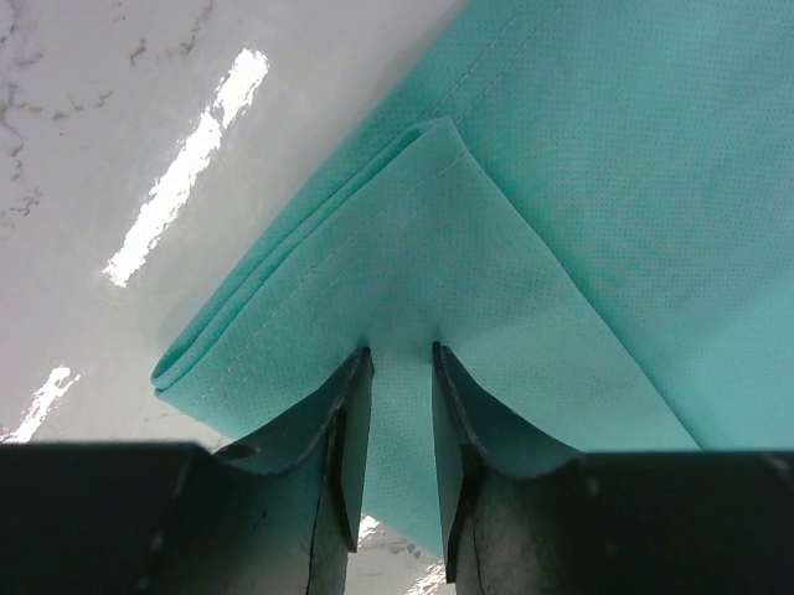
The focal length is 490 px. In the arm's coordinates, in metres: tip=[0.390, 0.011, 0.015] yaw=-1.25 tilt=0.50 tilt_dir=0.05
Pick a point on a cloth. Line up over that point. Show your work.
Cloth: at (561, 205)
Going straight down, the gripper lands at: (395, 349)
Offset right in the picture: about 0.050 m
Offset up in the picture: about 0.045 m
Picture right, in the arm's axes = (cos(yaw), sin(yaw)) = (cos(-1.25), sin(-1.25)) = (0.315, -0.949)
Picture up, in the arm's axes = (-sin(yaw), cos(yaw)) = (0.949, 0.315)
Move = offset right * picture right + offset up * picture up = 0.050 * (0.315, -0.949) + 0.045 * (0.949, 0.315) = (0.058, -0.033) m
Goal = tip + move = (0.390, 0.011) + (0.058, -0.033) = (0.448, -0.022) m
Length of the move = sqrt(0.058^2 + (-0.033)^2) = 0.067 m
Lined up already (within 0.02 m)? 0.067 >= 0.02, so no
